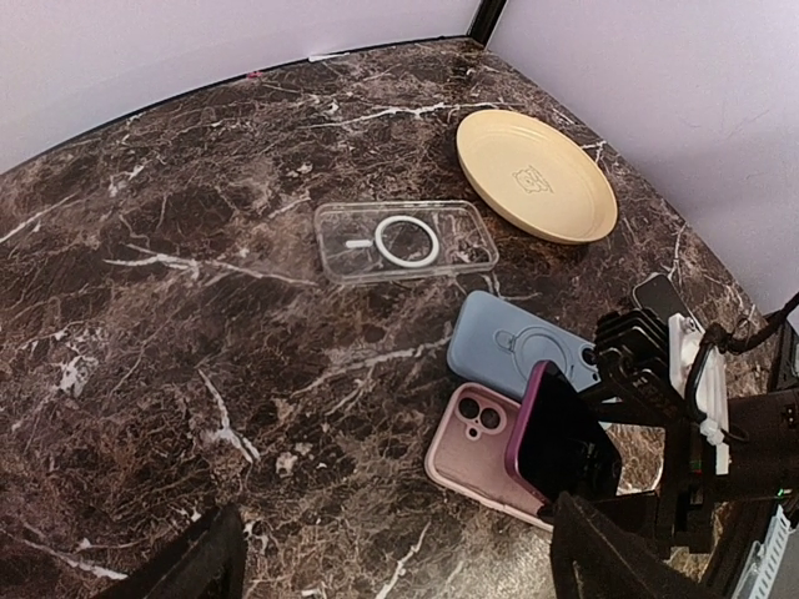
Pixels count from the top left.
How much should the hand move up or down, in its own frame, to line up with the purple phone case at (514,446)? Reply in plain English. The up/down move of the end effector in its own frame that lines it up with the purple phone case at (514,446) is 0.058 m down.
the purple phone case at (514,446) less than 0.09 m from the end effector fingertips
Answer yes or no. No
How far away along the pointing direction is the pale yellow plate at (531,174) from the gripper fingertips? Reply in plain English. Projected onto the approach axis, the distance from the fingertips to the pale yellow plate at (531,174) comes to 0.408 m.
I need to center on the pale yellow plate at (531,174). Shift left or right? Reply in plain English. In this image, the pale yellow plate at (531,174) sits on the gripper's right.
